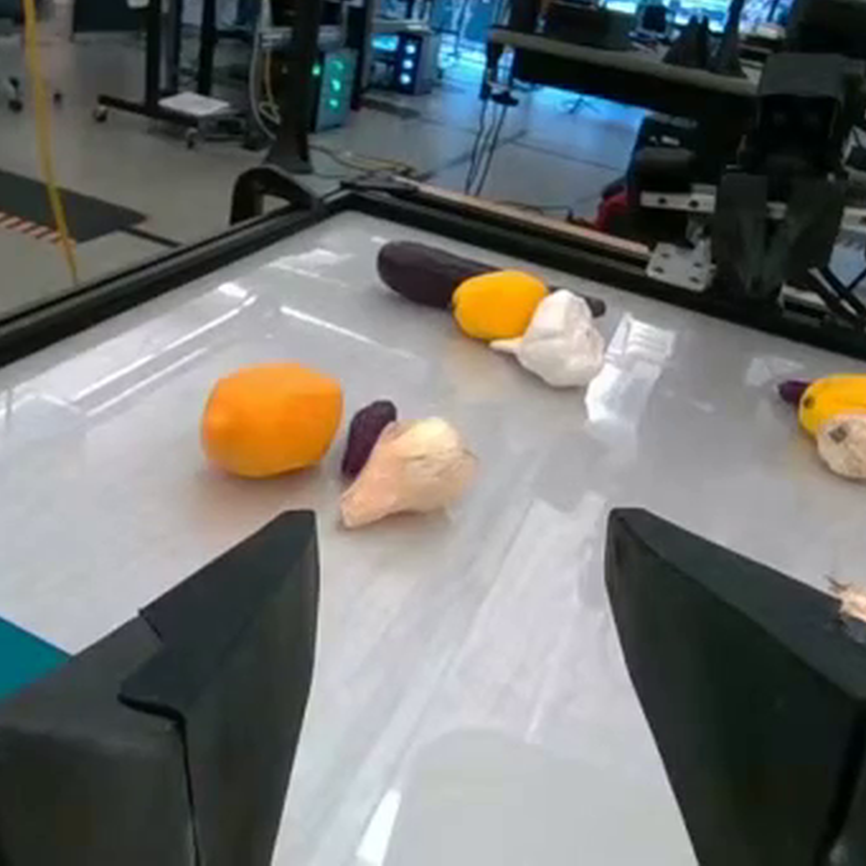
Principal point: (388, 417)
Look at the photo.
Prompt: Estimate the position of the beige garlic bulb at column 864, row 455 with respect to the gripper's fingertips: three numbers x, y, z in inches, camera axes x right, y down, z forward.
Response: (10.4, 0.1, 14.1)

